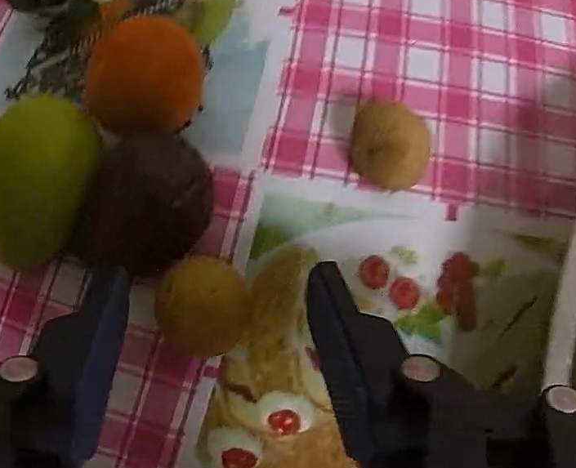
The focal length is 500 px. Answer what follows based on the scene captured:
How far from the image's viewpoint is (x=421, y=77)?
159 millimetres

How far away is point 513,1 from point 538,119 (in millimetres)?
49

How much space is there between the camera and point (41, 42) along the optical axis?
17.2cm

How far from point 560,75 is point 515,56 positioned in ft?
0.063

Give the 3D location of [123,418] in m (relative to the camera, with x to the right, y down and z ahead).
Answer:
(-0.044, 0.054, 0.132)

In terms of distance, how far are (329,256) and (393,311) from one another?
0.080 feet

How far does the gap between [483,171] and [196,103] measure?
92mm

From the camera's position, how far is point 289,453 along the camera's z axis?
0.423ft

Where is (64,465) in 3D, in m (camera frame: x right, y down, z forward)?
(-0.032, 0.037, 0.065)

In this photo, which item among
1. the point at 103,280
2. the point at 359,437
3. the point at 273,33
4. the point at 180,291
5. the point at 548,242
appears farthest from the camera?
the point at 273,33

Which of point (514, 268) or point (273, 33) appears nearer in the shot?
point (514, 268)

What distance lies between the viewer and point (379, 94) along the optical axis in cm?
15.8

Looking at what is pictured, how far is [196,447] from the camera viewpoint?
5.10 inches

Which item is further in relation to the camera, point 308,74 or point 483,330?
point 308,74

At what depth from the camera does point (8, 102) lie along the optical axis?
16.4 centimetres

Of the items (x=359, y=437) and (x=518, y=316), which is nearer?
(x=359, y=437)

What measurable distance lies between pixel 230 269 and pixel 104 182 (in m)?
0.041

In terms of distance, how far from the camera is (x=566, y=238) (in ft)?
0.469

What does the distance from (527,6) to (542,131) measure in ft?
0.170

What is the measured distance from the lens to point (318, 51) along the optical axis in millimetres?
163

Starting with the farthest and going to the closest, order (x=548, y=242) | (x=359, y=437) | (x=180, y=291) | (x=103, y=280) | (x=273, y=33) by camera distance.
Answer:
(x=273, y=33) → (x=548, y=242) → (x=180, y=291) → (x=103, y=280) → (x=359, y=437)

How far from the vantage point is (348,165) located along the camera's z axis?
0.500ft

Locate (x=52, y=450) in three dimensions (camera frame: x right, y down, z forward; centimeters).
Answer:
(-3.3, 3.4, 6.4)
